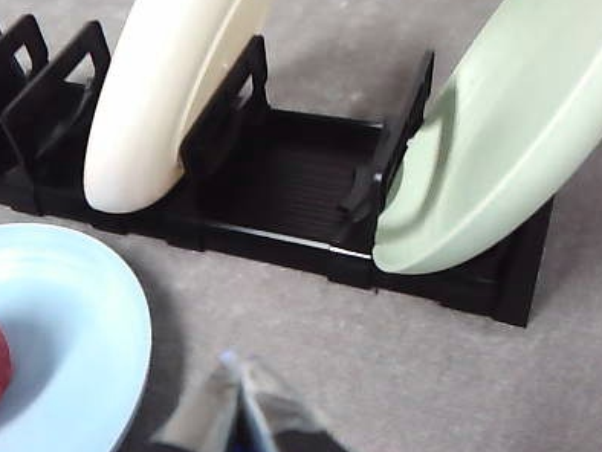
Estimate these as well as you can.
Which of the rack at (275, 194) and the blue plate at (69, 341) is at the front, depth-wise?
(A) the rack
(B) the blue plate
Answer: (B)
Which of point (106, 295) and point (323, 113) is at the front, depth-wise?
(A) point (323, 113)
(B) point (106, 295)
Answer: (B)
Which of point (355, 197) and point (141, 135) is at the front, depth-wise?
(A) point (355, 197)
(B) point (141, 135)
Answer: (B)
